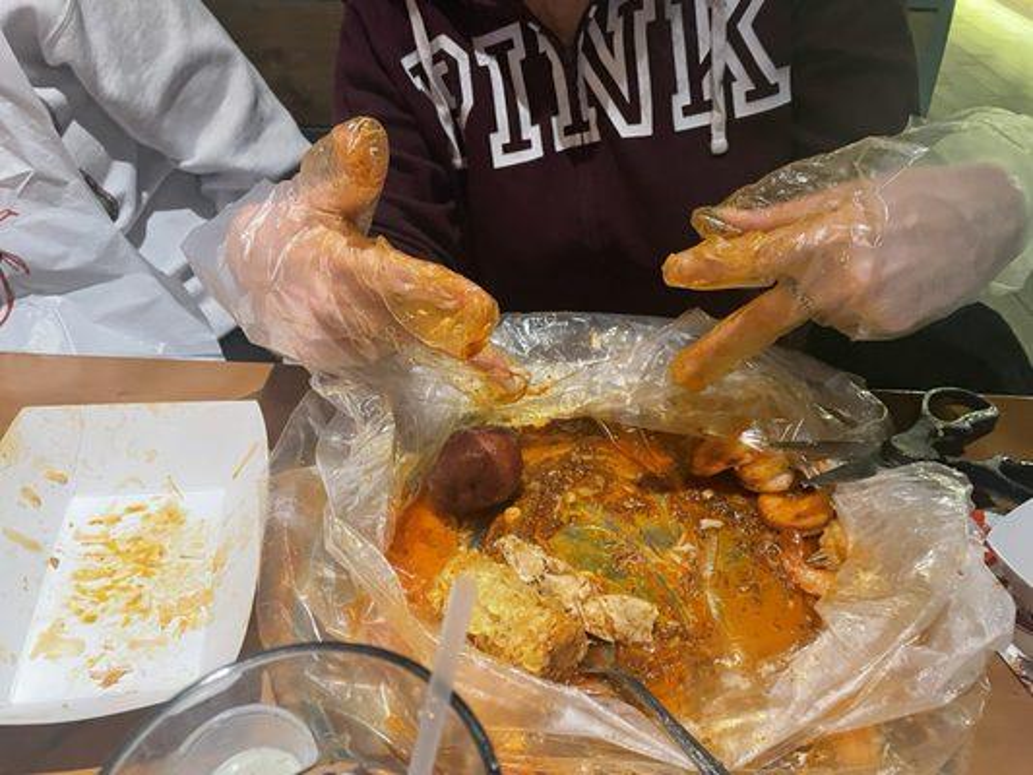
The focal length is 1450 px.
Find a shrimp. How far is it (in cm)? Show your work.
Position in the image: (797, 510)
Opposite edges: (758, 508), (834, 510)
Apparent span = sqrt((834 - 758)**2 + (510 - 508)**2) = 76 px
Actual span ~ 3.8 cm
Distance from the camera = focal length * actual span / apparent span = 1450 * 3.8 / 76 = 72.5 cm
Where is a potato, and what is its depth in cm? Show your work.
Position in the image: (475, 471)
Opposite edges: (433, 500), (516, 440)
Apparent span = sqrt((516 - 433)**2 + (500 - 440)**2) = 102 px
Actual span ~ 5.2 cm
Distance from the camera = focal length * actual span / apparent span = 1450 * 5.2 / 102 = 73.9 cm
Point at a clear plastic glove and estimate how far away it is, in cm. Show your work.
Position in the image: (342, 270)
Opposite edges: (233, 208), (516, 378)
Apparent span = sqrt((516 - 233)**2 + (378 - 208)**2) = 330 px
Actual span ~ 16.8 cm
Distance from the camera = focal length * actual span / apparent span = 1450 * 16.8 / 330 = 73.8 cm
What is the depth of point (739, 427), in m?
0.77
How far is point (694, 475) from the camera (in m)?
0.77
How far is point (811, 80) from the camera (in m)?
0.86
